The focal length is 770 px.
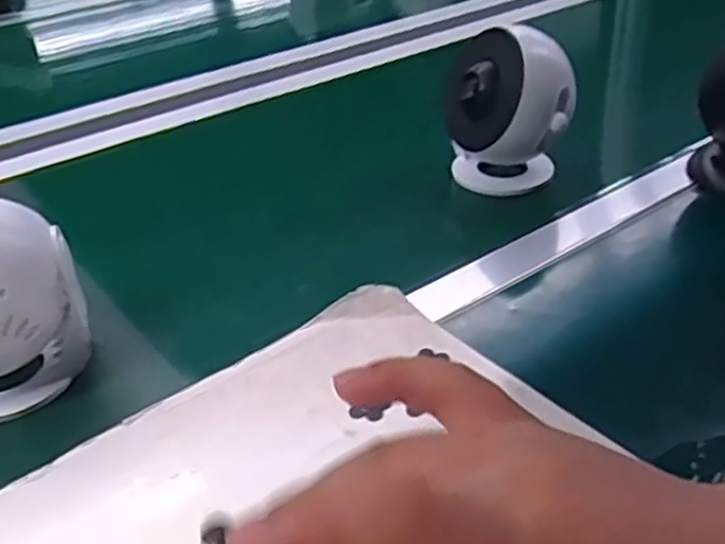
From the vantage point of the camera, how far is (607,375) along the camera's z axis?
0.48 metres

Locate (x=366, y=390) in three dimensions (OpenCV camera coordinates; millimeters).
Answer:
(1, 32, 208)

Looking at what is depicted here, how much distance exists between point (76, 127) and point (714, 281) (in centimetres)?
66.4

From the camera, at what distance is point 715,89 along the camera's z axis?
0.67 metres

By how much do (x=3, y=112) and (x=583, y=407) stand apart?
1193 millimetres

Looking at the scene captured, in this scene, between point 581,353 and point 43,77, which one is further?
point 43,77

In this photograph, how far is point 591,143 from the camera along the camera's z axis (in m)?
1.55

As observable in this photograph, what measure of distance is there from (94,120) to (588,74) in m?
0.98

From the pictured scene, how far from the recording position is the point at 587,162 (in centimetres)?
158.5

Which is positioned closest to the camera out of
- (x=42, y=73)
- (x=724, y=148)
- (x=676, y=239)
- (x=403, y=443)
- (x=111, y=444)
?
(x=403, y=443)

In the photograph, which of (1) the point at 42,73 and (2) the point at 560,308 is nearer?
(2) the point at 560,308

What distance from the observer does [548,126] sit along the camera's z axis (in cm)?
64.7

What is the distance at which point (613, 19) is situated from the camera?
4.615 feet

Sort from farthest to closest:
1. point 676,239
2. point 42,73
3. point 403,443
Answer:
point 42,73
point 676,239
point 403,443

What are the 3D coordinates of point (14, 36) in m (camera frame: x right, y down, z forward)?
(-0.578, -0.390, 1.328)

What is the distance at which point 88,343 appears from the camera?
52.4cm

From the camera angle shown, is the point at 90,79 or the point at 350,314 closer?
the point at 350,314

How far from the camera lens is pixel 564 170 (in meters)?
1.61

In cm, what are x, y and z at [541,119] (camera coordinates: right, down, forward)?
(15.1, -12.8, 64.5)

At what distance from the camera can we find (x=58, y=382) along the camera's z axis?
1.678ft

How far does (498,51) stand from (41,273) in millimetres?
402

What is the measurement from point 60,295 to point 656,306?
39.7cm

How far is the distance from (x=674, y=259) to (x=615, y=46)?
38.40 inches
